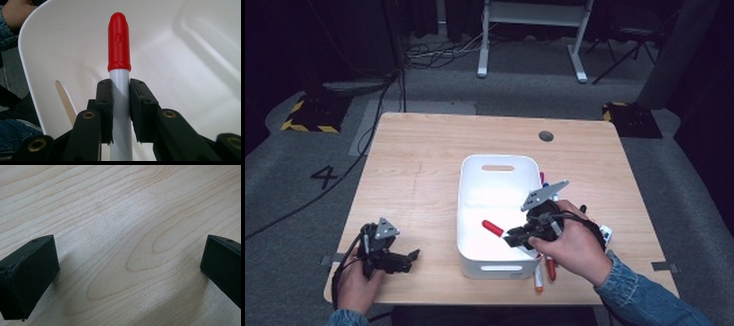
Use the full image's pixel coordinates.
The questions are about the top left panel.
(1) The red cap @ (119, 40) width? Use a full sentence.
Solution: Width-wise, the red cap @ (119, 40) comes in at 1.4 centimeters.
